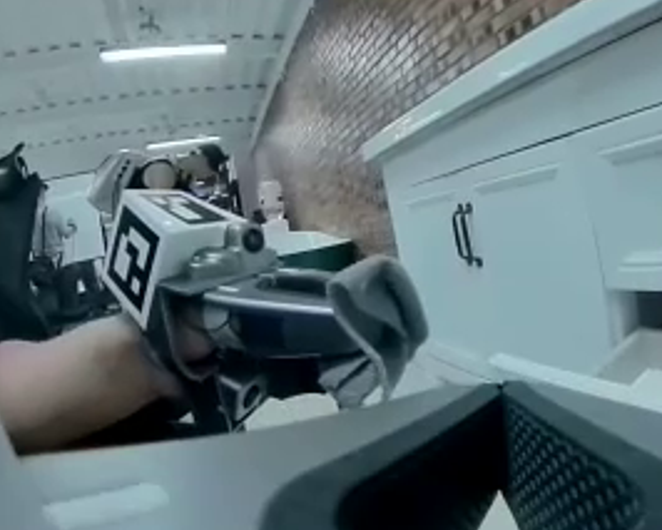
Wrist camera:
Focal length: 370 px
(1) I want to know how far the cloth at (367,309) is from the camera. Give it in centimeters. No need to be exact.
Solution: Estimated at 18 centimeters.
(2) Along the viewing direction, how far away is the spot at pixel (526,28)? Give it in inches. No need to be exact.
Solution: Estimated at 35 inches.
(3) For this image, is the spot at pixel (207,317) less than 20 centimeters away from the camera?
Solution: No.
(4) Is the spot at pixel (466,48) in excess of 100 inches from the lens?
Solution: No.
